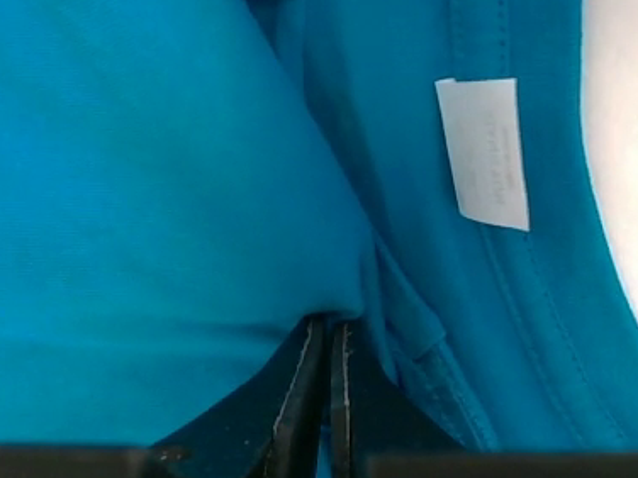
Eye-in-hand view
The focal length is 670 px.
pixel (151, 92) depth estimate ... 13.0 cm
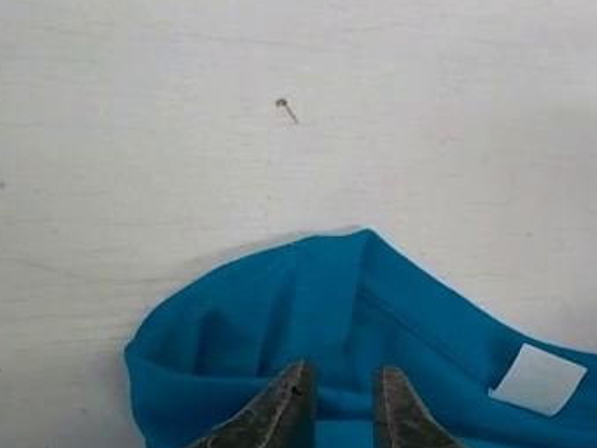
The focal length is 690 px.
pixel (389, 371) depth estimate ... 13.5 cm
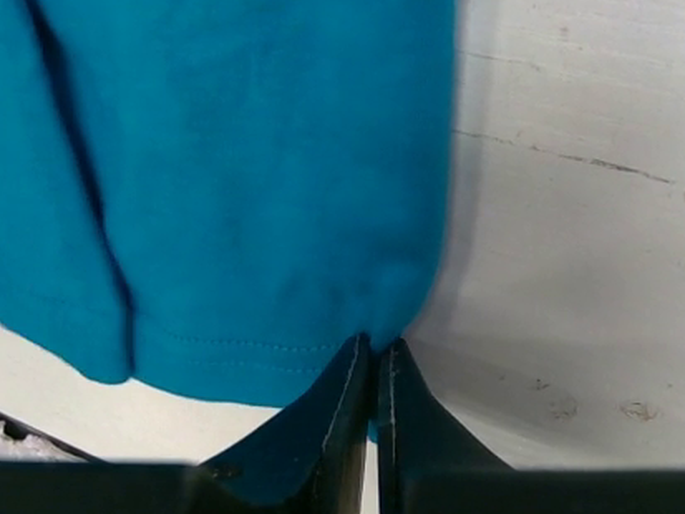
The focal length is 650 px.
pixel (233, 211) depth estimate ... 14.2 cm
